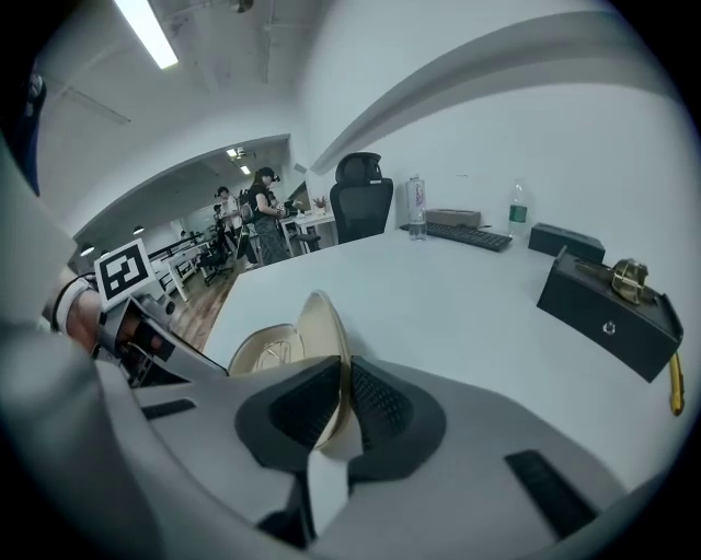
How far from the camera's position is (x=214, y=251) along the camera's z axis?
3444 mm

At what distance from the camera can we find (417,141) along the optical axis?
29.92 inches

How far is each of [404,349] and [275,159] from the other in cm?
547.9

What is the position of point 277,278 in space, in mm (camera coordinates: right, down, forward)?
(-209, 6, 469)

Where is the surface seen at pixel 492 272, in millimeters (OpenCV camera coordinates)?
(323, -8, 305)

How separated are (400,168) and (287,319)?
1147mm

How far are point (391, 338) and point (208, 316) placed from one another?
2503mm

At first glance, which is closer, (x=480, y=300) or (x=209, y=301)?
(x=480, y=300)

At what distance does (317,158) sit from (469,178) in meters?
1.978

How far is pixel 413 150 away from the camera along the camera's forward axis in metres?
0.814

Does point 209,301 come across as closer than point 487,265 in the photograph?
No

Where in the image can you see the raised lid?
(325, 335)

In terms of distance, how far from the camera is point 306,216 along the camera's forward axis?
2.475 metres

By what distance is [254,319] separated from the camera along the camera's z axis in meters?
0.303

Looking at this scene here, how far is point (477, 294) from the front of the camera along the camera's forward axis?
0.844 ft

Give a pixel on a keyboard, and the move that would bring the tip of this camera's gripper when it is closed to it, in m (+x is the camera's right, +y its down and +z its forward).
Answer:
(470, 234), offset (0.436, -0.200, 0.392)

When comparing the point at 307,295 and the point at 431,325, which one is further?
the point at 307,295

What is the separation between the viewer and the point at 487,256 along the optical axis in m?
0.378

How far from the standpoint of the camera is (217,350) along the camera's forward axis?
233mm
